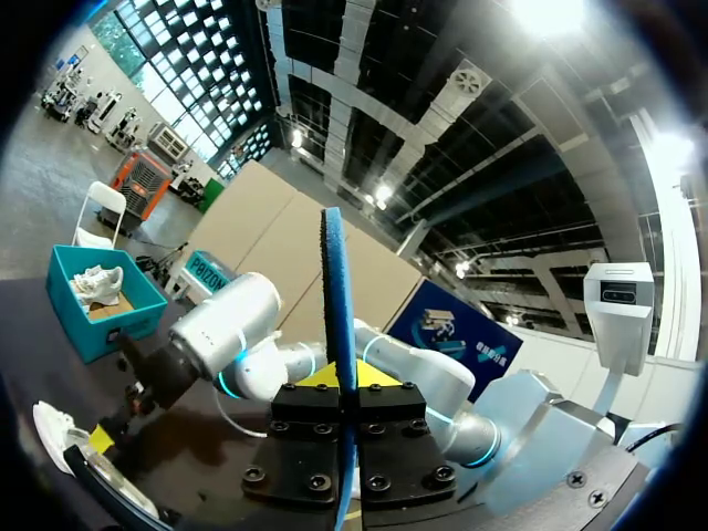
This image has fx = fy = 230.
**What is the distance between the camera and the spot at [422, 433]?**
About 0.06 meters from the camera.

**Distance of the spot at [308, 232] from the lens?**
Around 2.24 meters.

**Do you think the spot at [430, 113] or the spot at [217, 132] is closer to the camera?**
The spot at [430, 113], it seems.

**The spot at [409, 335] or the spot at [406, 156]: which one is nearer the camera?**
It looks like the spot at [409, 335] is nearer.

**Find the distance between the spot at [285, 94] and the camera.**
I'd say 5.53 meters.

